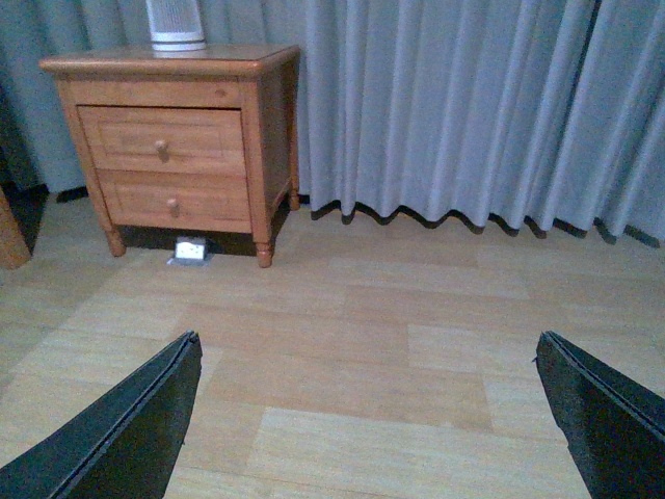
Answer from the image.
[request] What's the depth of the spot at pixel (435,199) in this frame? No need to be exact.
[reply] 1.23 m, roughly.
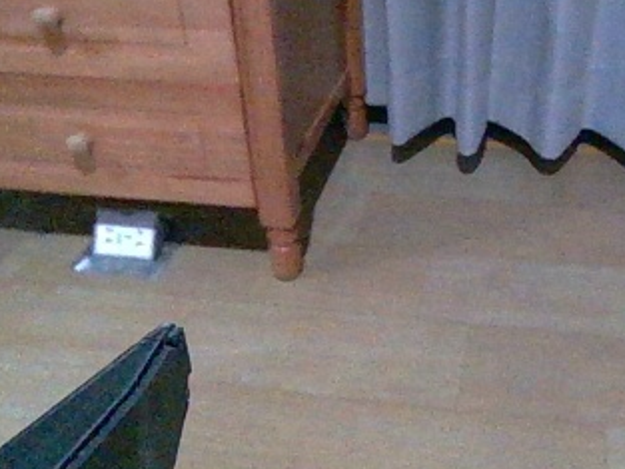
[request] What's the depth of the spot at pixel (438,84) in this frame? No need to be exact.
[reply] 1.12 m, roughly.
